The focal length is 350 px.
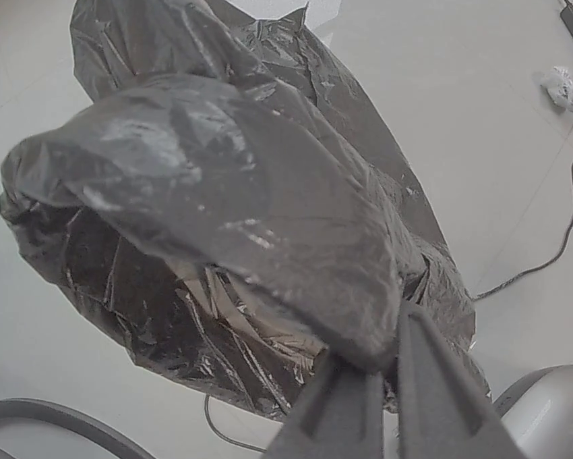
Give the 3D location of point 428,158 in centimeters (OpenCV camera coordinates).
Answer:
(24.6, -11.7, 57.1)

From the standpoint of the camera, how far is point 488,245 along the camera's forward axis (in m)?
0.546

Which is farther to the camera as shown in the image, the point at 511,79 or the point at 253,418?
the point at 511,79

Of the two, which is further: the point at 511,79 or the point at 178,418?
the point at 511,79

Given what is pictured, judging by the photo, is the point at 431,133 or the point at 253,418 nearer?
the point at 253,418

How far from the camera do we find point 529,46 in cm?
62.9

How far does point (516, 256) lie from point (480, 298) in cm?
10.6

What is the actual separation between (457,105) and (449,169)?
0.142 metres

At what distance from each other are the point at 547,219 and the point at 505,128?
0.666 feet

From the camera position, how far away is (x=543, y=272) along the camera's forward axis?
538 millimetres

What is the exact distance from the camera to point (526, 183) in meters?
0.566

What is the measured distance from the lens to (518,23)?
641mm

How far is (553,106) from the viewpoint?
599 mm

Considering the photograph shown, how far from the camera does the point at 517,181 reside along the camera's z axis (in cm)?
56.6

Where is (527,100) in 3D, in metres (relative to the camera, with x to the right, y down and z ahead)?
(0.517, -0.260, 0.599)

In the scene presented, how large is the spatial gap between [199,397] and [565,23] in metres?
1.199

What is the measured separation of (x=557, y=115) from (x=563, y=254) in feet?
1.057

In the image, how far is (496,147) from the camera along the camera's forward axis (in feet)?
1.899

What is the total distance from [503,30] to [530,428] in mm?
819

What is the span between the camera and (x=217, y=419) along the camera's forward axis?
49.9 cm

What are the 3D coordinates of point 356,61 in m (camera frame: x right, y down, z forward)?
(0.126, -0.323, 0.616)
